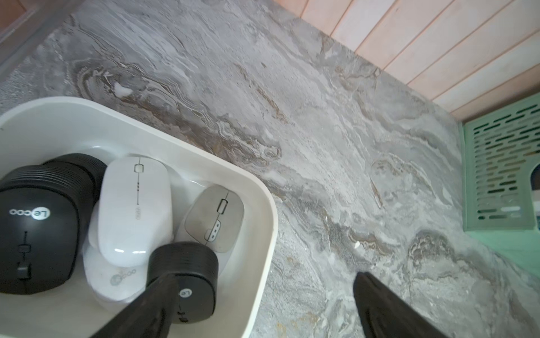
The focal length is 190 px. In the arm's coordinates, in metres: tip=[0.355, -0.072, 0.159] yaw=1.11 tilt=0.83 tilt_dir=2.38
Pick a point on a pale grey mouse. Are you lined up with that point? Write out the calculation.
Pale grey mouse: pixel (214, 218)
Spot straight below the gripper: (230, 257)
Offset right in the image ≈ -0.021 m
Offset up in the image ≈ 0.038 m
Image right, in the arm's axes = (cos(yaw), sin(yaw)) = (cos(1.11), sin(1.11)) = (0.445, 0.896)
Image up, in the arm's axes = (-sin(yaw), cos(yaw)) = (-0.896, 0.445)
Move = offset right * image right + offset up * image up = -0.021 * (0.445, 0.896) + 0.038 * (-0.896, 0.445) = (-0.043, -0.002) m
Target = tip + move = (0.355, -0.072) + (-0.043, -0.002) = (0.312, -0.074) m
Length of the move = sqrt((-0.043)^2 + (-0.002)^2) = 0.043 m
Lined up (within 0.02 m)? 0.043 >= 0.02, so no
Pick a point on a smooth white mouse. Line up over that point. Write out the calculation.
Smooth white mouse: pixel (135, 202)
Spot straight below the gripper: (230, 257)
Offset right in the image ≈ -0.095 m
Offset up in the image ≈ 0.049 m
Image right, in the arm's axes = (cos(yaw), sin(yaw)) = (cos(1.11), sin(1.11)) = (0.445, 0.896)
Image up, in the arm's axes = (-sin(yaw), cos(yaw)) = (-0.896, 0.445)
Move = offset right * image right + offset up * image up = -0.095 * (0.445, 0.896) + 0.049 * (-0.896, 0.445) = (-0.086, -0.063) m
Target = tip + move = (0.355, -0.072) + (-0.086, -0.063) = (0.269, -0.135) m
Length of the move = sqrt((-0.086)^2 + (-0.063)^2) = 0.107 m
Lined up already (within 0.02 m)? 0.107 >= 0.02, so no
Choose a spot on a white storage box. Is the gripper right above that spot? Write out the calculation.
White storage box: pixel (51, 127)
Spot straight below the gripper: (230, 257)
Offset right in the image ≈ -0.184 m
Offset up in the image ≈ 0.117 m
Image right, in the arm's axes = (cos(yaw), sin(yaw)) = (cos(1.11), sin(1.11)) = (0.445, 0.896)
Image up, in the arm's axes = (-sin(yaw), cos(yaw)) = (-0.896, 0.445)
Move = offset right * image right + offset up * image up = -0.184 * (0.445, 0.896) + 0.117 * (-0.896, 0.445) = (-0.187, -0.113) m
Target = tip + move = (0.355, -0.072) + (-0.187, -0.113) = (0.168, -0.185) m
Length of the move = sqrt((-0.187)^2 + (-0.113)^2) = 0.218 m
Lined up (within 0.02 m)? 0.218 >= 0.02, so no
